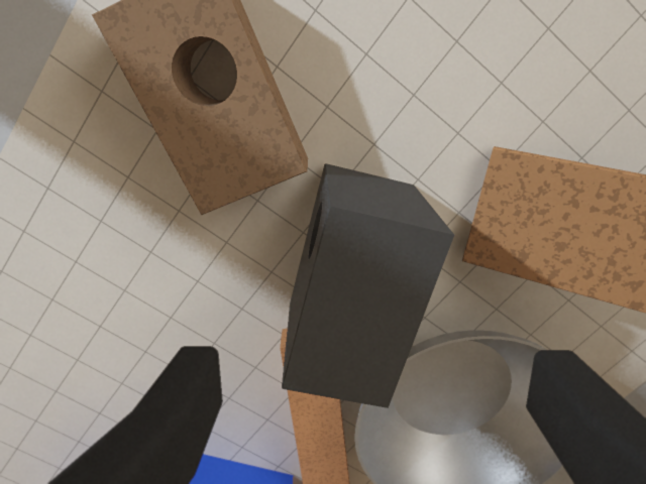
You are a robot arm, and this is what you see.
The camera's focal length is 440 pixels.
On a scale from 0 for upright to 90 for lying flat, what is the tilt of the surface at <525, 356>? 41°
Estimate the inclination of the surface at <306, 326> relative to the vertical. 90°
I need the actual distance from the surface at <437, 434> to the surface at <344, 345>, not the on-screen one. 0.134 m
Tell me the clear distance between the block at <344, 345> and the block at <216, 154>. 0.008 m
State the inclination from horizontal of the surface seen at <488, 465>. 52°
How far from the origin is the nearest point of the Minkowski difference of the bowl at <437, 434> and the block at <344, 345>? 0.007 m
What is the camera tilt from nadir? 22°
